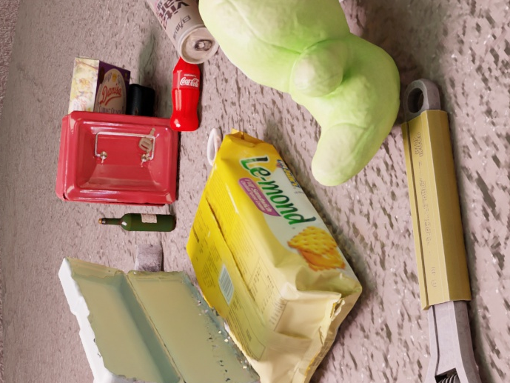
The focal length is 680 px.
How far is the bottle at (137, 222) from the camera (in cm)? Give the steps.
Edge pixels: (98, 221), (176, 223)
Physical span: about 10.7 cm
Span in pixels = sqrt((176 - 98)^2 + (223 - 221)^2) = 78 px
Distance = focal length * physical span / span in pixels = 680 * 10.7 / 78 = 93.3 cm
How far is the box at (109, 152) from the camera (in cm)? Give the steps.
Edge pixels: (58, 158), (178, 158)
Physical span: about 16.8 cm
Span in pixels = 178 - 58 = 120 px
Distance = focal length * physical span / span in pixels = 680 * 16.8 / 120 = 95.2 cm
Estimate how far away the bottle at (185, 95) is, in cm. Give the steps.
Edge pixels: (182, 58), (180, 131)
Physical span: about 9.5 cm
Span in pixels = sqrt((182 - 180)^2 + (131 - 58)^2) = 73 px
Distance = focal length * physical span / span in pixels = 680 * 9.5 / 73 = 88.5 cm
